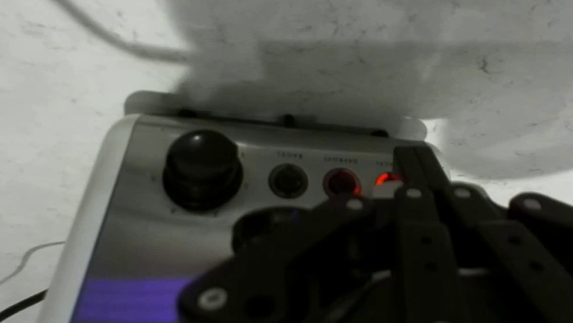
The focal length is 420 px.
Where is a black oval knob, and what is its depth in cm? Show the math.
Position in the image: (203, 171)
Edges: (202, 130), (202, 210)
Apparent size = 210 - 130 = 80 px
Actual size ≈ 3.0 cm
Distance from the camera = focal length · actual size / apparent size = 420 · 3.0 / 80 = 15.8 cm
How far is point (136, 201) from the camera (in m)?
0.15
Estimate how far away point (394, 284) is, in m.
0.09
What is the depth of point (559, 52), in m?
0.19
